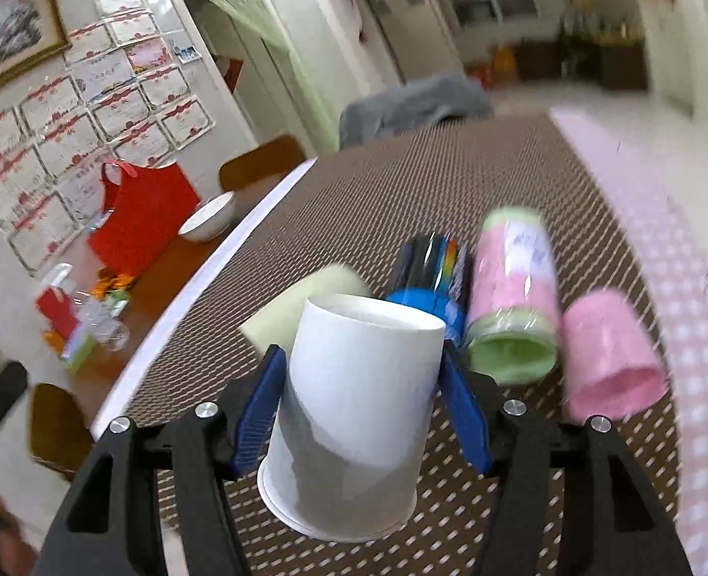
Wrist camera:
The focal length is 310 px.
Which is the closer of the two, the spot at pixel (365, 468) or the spot at pixel (164, 196)? Answer: spot at pixel (365, 468)
Which is the closer of the two, the spot at pixel (463, 60) or the spot at pixel (261, 525)? Answer: spot at pixel (261, 525)
Which is the closer of the two, the spot at pixel (390, 176) or the spot at pixel (417, 437)? Answer: spot at pixel (417, 437)
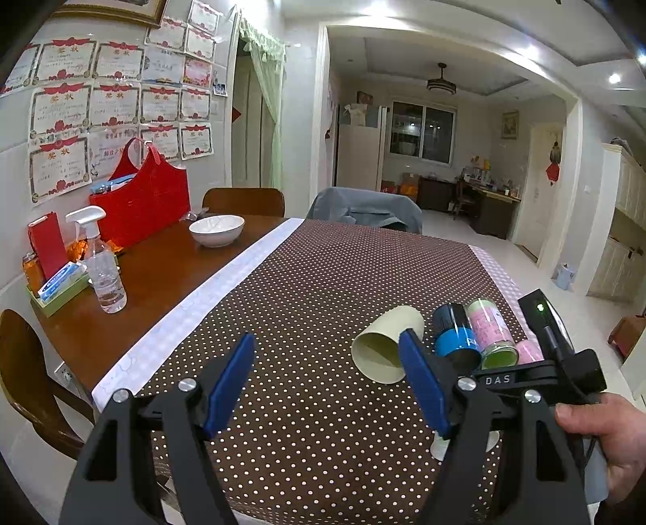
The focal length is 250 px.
Which is the closer of the two, the spot at pixel (333, 265) or the spot at pixel (411, 162)? Answer: spot at pixel (333, 265)
Which is the closer of the two, the spot at pixel (262, 112) or the spot at pixel (500, 148)? Answer: spot at pixel (262, 112)
Which is the closer of the two, the spot at pixel (446, 275) or the spot at pixel (301, 388)? Answer: spot at pixel (301, 388)
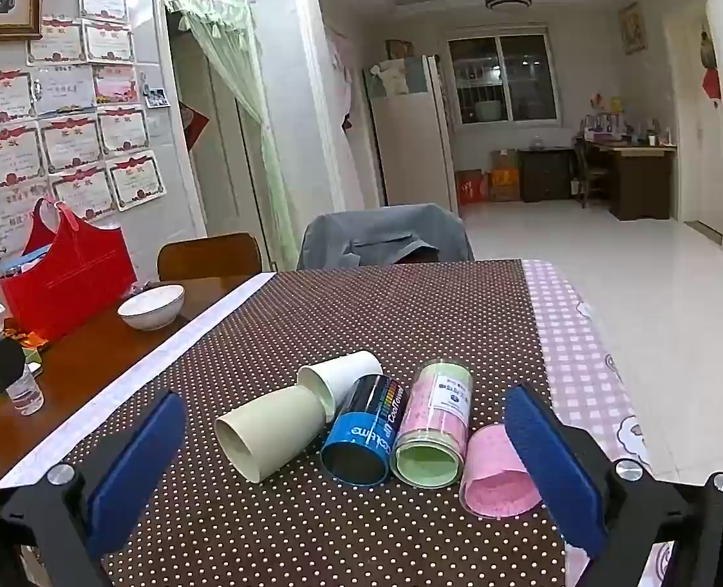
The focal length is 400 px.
Which is the closer of the two, the spot at pixel (120, 40) or the spot at pixel (105, 282)? Answer: spot at pixel (105, 282)
